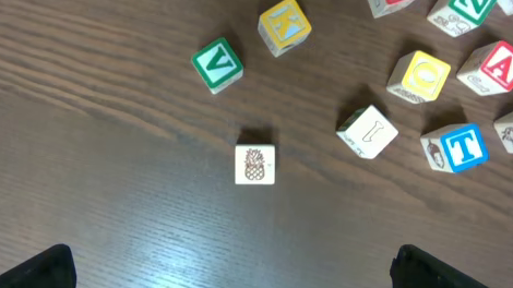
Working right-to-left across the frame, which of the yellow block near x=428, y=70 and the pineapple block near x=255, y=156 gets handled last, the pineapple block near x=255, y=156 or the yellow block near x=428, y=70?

The pineapple block

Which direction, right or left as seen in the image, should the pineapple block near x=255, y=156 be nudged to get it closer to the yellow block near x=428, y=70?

Right

